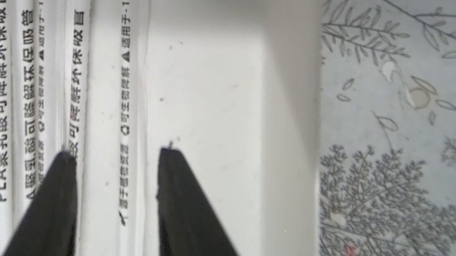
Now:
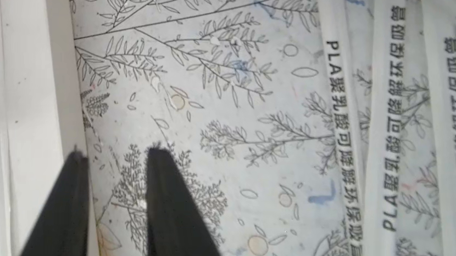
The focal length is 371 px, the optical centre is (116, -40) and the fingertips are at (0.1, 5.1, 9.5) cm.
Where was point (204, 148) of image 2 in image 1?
[447, 161]
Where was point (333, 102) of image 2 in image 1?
out of view
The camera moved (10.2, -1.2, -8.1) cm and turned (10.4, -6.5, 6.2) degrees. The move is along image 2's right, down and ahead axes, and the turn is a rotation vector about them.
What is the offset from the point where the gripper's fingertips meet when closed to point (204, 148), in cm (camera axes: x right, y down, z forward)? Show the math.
In image 1: (447, 161)
Lens distortion: small
Without the rotation = (447, 161) rotated by (-10.4, 6.5, -6.2) degrees = (615, 243)
Parallax in x = 615 - 204 = 411 px
Pixels from centre = 615 - 116 = 499 px
Depth = (focal length · move right - pixels from centre · move ahead) / parallax = (371 · 10.2 - 499 · (-8.1)) / 411 = (3784.2 - (-4041.9)) / 411 = 7826.1 / 411 = 19.0 cm
Right of the camera ≈ 4.5 cm
Down from the camera ≈ 9.0 cm
From the fingertips = (right, down, depth) - fingertips = (4.5, 9.0, 19.0) - (0.1, 5.1, 9.5) = (4.4, 3.9, 9.5) cm
Between the fingers? no
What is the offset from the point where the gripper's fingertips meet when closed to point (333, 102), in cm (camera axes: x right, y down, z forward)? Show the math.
In image 1: out of view, so can't triangulate
Estimated depth ≈ 17.2 cm
Right of the camera ≈ 10.1 cm
Down from the camera ≈ 6.2 cm
From the fingertips = (right, down, depth) - fingertips = (10.1, 6.2, 17.2) - (0.1, 5.1, 9.5) = (10.0, 1.1, 7.7) cm
Between the fingers? no
